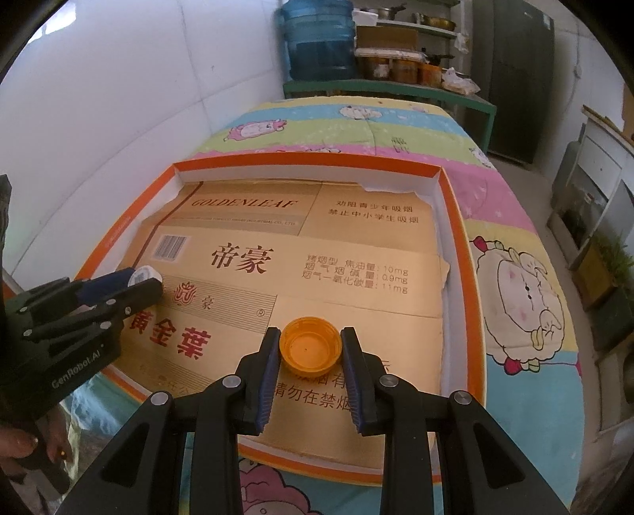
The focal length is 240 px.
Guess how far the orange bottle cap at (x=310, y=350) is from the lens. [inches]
4 in

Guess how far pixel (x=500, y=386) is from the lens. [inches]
4 in

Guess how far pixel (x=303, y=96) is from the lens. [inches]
30 in

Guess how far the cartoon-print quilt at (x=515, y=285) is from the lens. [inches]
5 in

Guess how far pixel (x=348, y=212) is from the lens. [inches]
8 in

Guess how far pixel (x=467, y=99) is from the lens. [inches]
23 in

